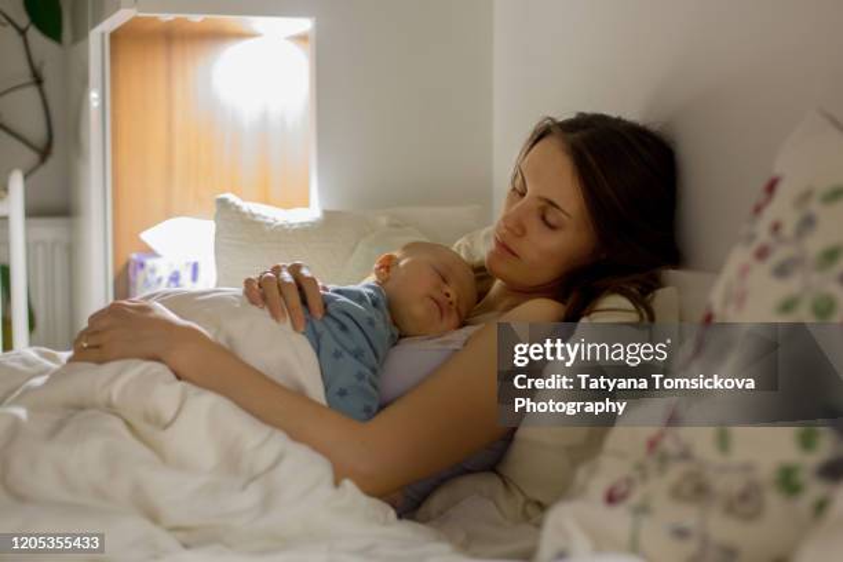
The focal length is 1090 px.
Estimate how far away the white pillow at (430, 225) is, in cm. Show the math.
Opposite edges: (369, 211), (487, 210)
Real size: about 30.6 cm
Size in the image = sqrt((487 - 369)^2 + (211 - 210)^2) = 118 px
Distance from the camera = focal length * real size / size in the image = 1090 * 30.6 / 118 = 282.7 cm
